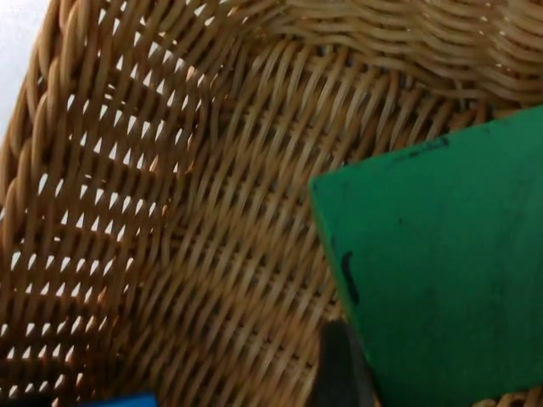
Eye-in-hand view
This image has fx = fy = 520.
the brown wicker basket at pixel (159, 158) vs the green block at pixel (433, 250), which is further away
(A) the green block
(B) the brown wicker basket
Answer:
(B) the brown wicker basket
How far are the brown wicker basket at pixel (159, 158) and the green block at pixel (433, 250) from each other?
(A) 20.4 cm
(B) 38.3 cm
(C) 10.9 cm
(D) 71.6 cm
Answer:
(C) 10.9 cm
